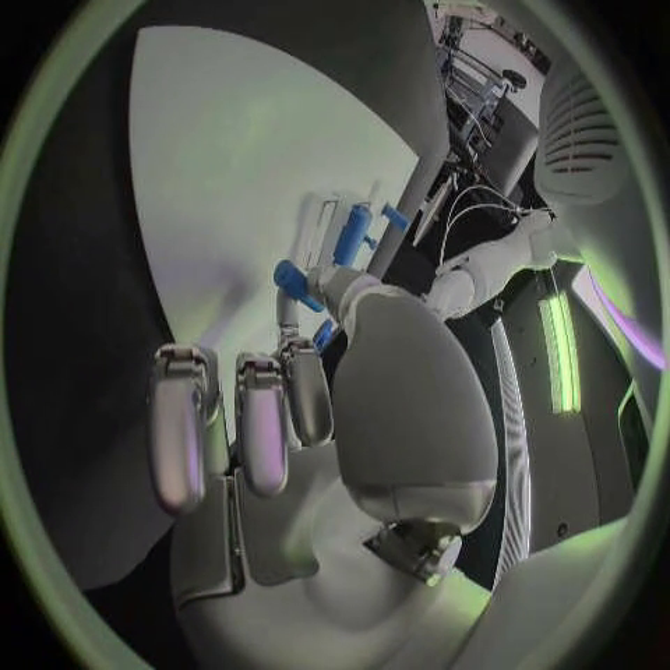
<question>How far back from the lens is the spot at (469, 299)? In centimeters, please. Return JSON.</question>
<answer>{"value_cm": 35.3}</answer>
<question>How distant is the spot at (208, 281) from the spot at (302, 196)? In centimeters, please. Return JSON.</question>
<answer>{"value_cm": 7.9}</answer>
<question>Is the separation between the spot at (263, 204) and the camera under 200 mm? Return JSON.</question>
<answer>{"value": true}</answer>
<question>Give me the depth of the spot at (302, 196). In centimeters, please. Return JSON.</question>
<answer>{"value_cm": 12.0}</answer>
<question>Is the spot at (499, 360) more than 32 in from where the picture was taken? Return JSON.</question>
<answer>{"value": true}</answer>
